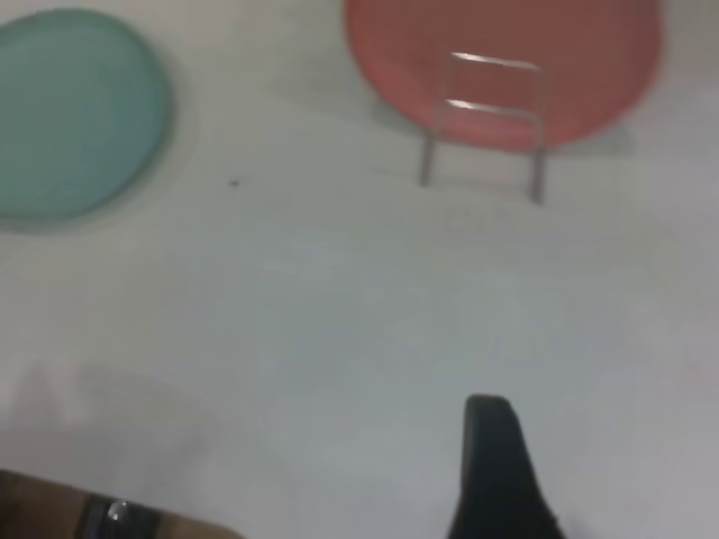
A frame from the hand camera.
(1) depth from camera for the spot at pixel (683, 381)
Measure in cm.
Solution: 45.4
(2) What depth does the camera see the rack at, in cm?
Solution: 51.6
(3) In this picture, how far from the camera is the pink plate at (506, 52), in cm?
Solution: 52.6
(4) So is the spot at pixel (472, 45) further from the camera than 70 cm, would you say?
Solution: no
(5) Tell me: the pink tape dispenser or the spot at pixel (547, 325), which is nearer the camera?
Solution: not in view
